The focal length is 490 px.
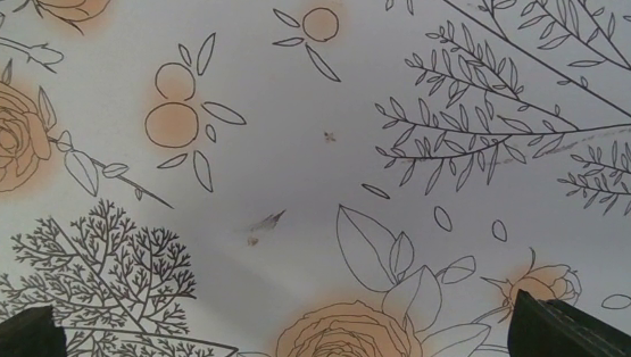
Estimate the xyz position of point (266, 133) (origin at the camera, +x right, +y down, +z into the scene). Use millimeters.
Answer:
(-12, -11, 117)

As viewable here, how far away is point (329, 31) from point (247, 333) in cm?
7.8

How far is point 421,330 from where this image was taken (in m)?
0.131

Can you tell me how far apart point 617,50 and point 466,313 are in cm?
7.6

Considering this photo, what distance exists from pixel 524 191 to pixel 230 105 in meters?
0.077

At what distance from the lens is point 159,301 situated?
0.400 ft

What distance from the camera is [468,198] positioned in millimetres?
126

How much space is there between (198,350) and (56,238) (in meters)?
0.045

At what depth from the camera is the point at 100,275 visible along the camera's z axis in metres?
0.119

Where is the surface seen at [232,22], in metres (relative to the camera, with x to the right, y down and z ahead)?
(-0.019, -0.037, 0.112)

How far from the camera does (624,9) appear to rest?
12.2 cm

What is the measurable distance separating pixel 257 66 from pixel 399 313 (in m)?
0.073

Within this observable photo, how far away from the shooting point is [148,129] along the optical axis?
0.114 meters

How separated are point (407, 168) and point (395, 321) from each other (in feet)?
0.132

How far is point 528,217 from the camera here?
12.9 centimetres

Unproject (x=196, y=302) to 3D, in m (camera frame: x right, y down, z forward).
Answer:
(-0.030, 0.031, 0.123)

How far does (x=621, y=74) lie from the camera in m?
0.125

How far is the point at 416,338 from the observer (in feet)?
0.432
